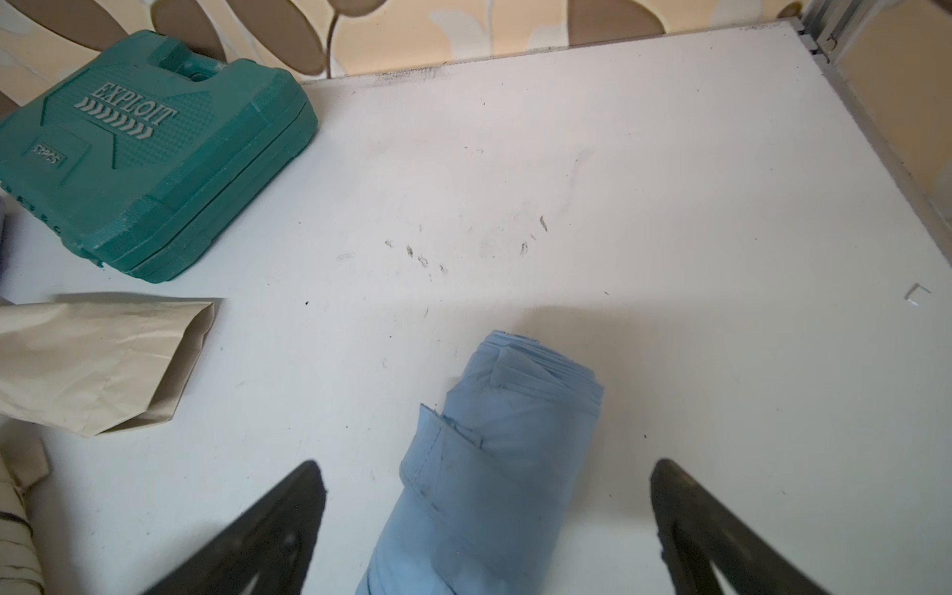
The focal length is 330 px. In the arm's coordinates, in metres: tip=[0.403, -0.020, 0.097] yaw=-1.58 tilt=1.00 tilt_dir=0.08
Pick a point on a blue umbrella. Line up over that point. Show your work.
Blue umbrella: at (505, 438)
Going straight down, the gripper lands at: (499, 486)
Offset right in the picture: about 0.003 m
Offset up in the picture: about 0.017 m
Picture right, in the arm's axes = (cos(yaw), sin(yaw)) = (cos(-1.58), sin(-1.58)) = (-0.009, -1.000)
Picture up, in the arm's axes = (-sin(yaw), cos(yaw)) = (1.000, -0.009)
Move = offset right * picture right + offset up * picture up = 0.003 * (-0.009, -1.000) + 0.017 * (1.000, -0.009) = (0.017, -0.003) m
Goal = tip + move = (0.403, -0.020) + (0.017, -0.003) = (0.420, -0.023) m
Distance to move = sqrt(0.017^2 + (-0.003)^2) = 0.017 m
Lined up before the move (within 0.02 m)? 0.017 < 0.02, so yes
